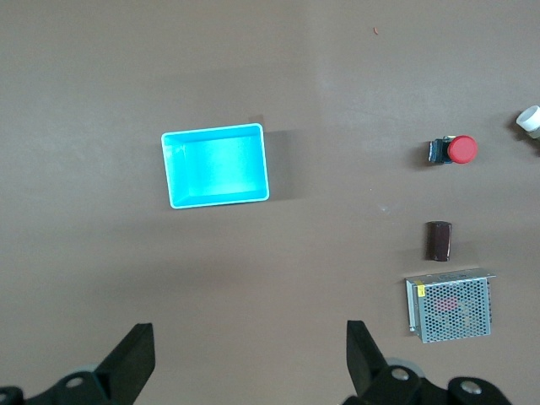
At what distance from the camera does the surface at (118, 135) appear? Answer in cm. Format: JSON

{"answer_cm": 53.1}

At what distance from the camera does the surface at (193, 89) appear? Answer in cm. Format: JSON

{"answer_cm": 51.8}

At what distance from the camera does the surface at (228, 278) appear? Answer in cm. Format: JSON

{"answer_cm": 55.8}

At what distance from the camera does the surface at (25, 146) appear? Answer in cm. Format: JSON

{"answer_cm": 53.8}

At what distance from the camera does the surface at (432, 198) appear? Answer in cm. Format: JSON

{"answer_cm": 52.8}

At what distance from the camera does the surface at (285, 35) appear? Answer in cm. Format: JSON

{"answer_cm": 50.2}

